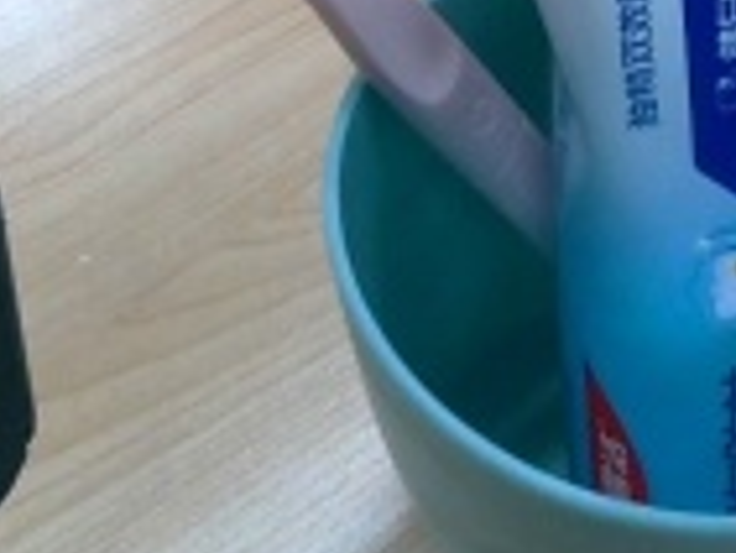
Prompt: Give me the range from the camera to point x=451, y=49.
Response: 13.9 centimeters

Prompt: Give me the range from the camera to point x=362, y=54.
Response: 13.4 centimeters

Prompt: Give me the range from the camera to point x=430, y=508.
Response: 15.8 centimeters

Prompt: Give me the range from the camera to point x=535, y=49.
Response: 15.8 centimeters

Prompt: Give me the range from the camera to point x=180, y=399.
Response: 23.2 centimeters

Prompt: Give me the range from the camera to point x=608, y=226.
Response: 13.4 centimeters

